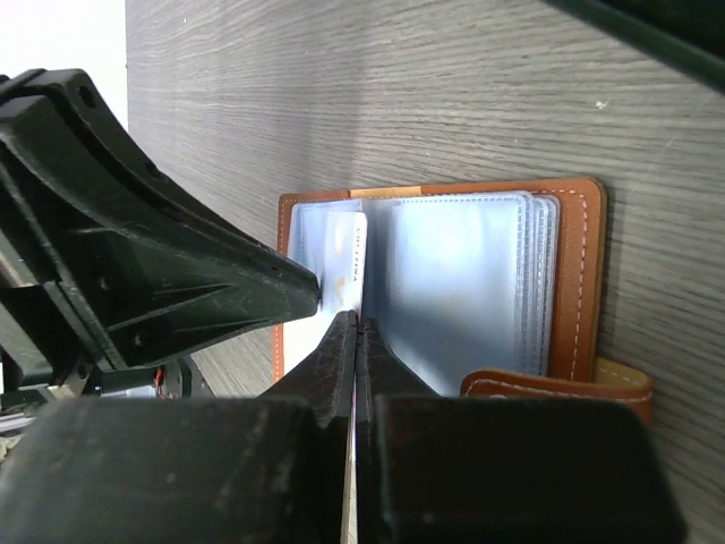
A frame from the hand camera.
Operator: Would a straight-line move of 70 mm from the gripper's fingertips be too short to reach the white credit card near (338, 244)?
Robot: No
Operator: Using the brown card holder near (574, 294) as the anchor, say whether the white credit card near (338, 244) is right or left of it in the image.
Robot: left
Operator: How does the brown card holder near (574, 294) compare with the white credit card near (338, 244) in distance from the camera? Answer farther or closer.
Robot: closer
